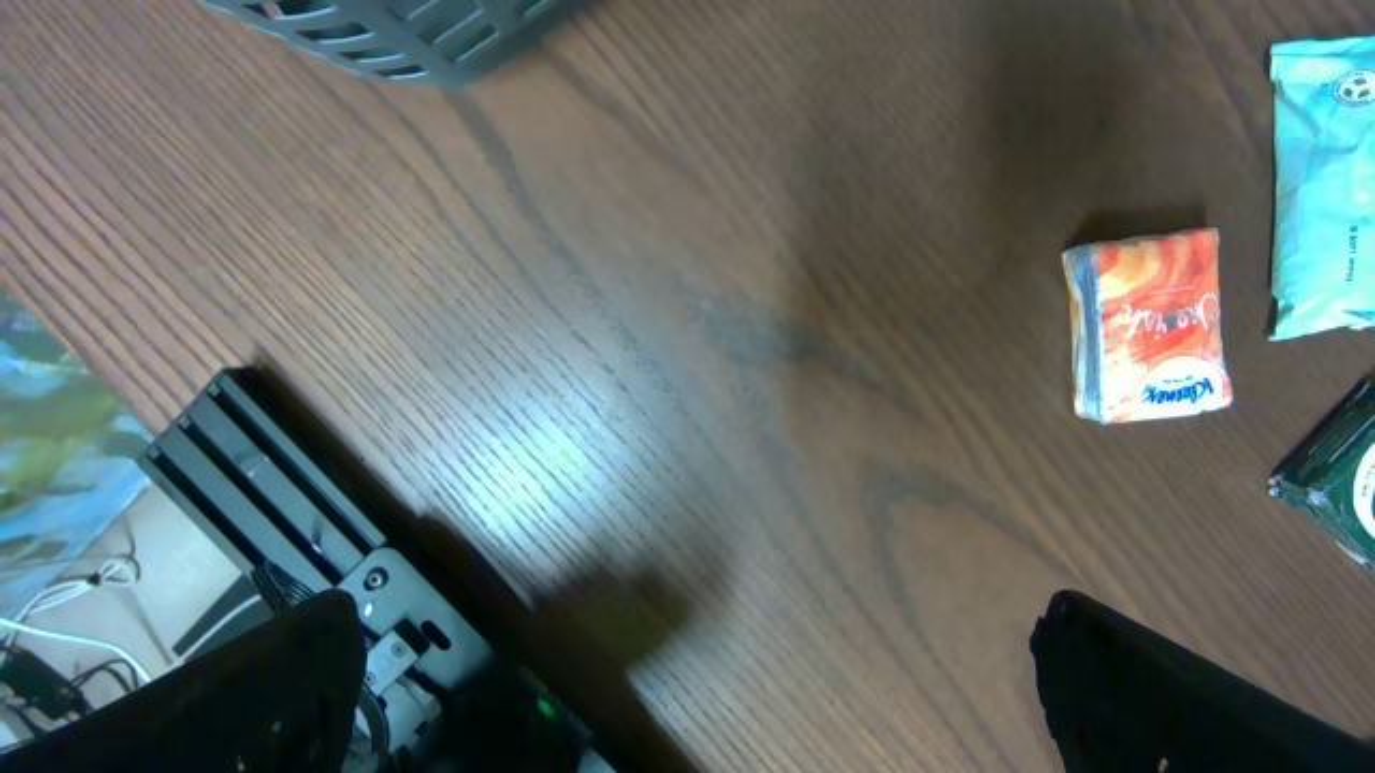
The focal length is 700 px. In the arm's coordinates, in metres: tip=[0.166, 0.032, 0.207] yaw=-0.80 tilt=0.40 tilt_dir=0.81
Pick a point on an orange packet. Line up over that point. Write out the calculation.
Orange packet: at (1144, 280)
Going straight down, the gripper lands at: (697, 437)
Error right in the image ≈ 0.173 m
Error up in the image ≈ 0.069 m
Image right, in the arm's axes = (cos(yaw), sin(yaw)) = (cos(-0.80), sin(-0.80)) = (0.697, -0.717)
Image up, in the arm's axes = (-sin(yaw), cos(yaw)) = (0.717, 0.697)
Move = error right × image right + error up × image up = 0.173 × (0.697, -0.717) + 0.069 × (0.717, 0.697) = (0.170, -0.076) m
Goal = tip + move = (0.166, 0.032) + (0.170, -0.076) = (0.336, -0.044) m
Distance to move = √(0.170² + (-0.076)²) = 0.186 m
Lined up to begin with (within 0.02 m)? 0.186 ≥ 0.02, so no
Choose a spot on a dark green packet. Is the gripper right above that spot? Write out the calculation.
Dark green packet: at (1324, 473)
Going straight down, the gripper lands at: (697, 437)
Error right in the image ≈ 0.260 m
Error up in the image ≈ -0.008 m
Image right, in the arm's axes = (cos(yaw), sin(yaw)) = (cos(-0.80), sin(-0.80)) = (0.697, -0.717)
Image up, in the arm's axes = (-sin(yaw), cos(yaw)) = (0.717, 0.697)
Move = error right × image right + error up × image up = 0.260 × (0.697, -0.717) + (-0.008) × (0.717, 0.697) = (0.175, -0.192) m
Goal = tip + move = (0.166, 0.032) + (0.175, -0.192) = (0.341, -0.160) m
Distance to move = √(0.175² + (-0.192)²) = 0.260 m
Lined up (within 0.02 m)? 0.260 ≥ 0.02, so no
